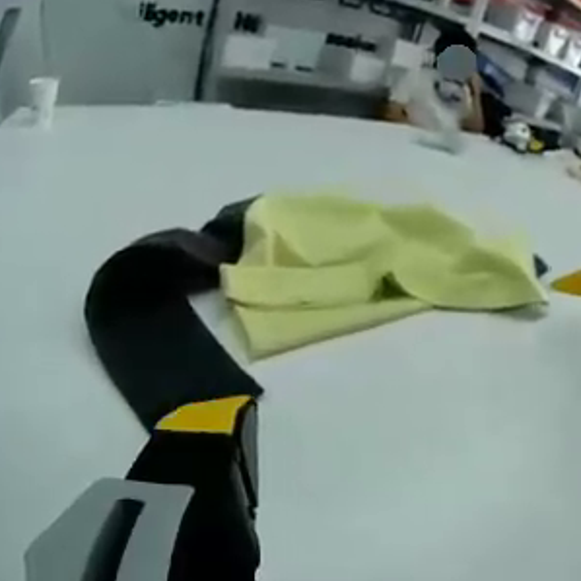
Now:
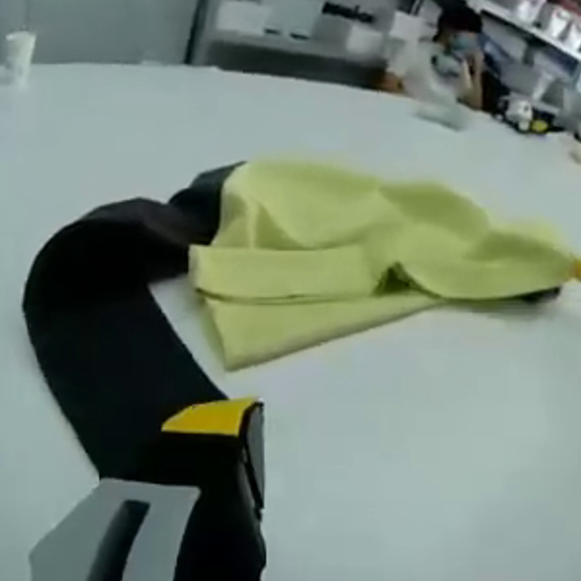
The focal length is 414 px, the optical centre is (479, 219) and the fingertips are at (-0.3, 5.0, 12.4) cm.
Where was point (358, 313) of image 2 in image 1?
[361, 315]
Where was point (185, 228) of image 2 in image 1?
[215, 251]
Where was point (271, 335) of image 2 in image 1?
[287, 333]
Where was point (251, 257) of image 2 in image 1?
[270, 273]
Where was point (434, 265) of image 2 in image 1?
[425, 276]
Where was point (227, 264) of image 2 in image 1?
[250, 279]
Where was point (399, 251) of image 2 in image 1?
[394, 265]
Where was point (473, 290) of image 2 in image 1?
[458, 300]
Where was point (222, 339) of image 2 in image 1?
[248, 337]
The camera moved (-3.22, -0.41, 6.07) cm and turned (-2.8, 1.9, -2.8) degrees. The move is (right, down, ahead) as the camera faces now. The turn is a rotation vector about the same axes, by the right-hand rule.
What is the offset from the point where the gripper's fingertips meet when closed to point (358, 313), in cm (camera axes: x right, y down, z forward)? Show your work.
Same point in image 1: (361, 315)
Lens distortion: too large to triangulate
Depth by eye ≈ 27.2 cm
Right of the camera ≈ -8.3 cm
Down from the camera ≈ 6.5 cm
From the fingertips = (right, down, depth) − fingertips = (-8.3, 6.5, 27.2) − (-0.3, 5.0, 12.4) = (-8.0, 1.5, 14.8) cm
Between the fingers? no
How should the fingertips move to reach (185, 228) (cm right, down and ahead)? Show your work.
Same point in image 1: (215, 251)
Lens distortion: too large to triangulate
Depth by eye ≈ 23.2 cm
Right of the camera ≈ -20.2 cm
Down from the camera ≈ 0.6 cm
From the fingertips = (right, down, depth) − fingertips = (-20.2, 0.6, 23.2) − (-0.3, 5.0, 12.4) = (-19.9, -4.4, 10.8) cm
Between the fingers? no
